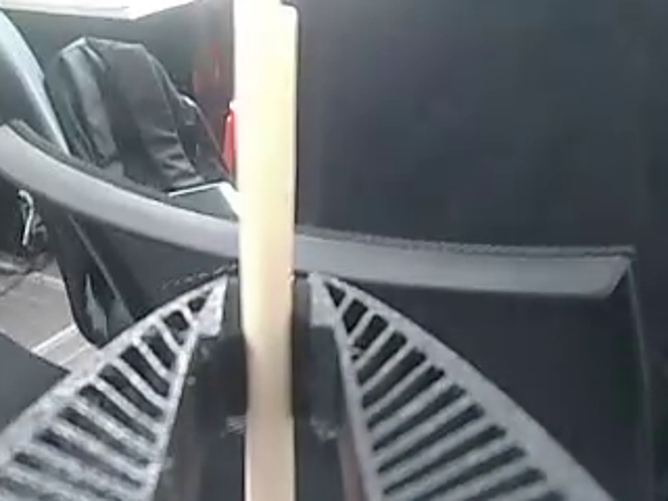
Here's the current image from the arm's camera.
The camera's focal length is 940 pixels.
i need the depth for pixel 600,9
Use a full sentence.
Relative to the camera, pixel 600,9 sits at a depth of 51.0cm.
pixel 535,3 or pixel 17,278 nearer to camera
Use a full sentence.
From the camera's viewpoint, the closer of pixel 535,3 and pixel 17,278 is pixel 535,3.
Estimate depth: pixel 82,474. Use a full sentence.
The z-distance from the camera to pixel 82,474 is 9.5cm.
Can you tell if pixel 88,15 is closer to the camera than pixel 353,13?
No
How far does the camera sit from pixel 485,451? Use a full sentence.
Looking through the camera, pixel 485,451 is about 9.8cm away.
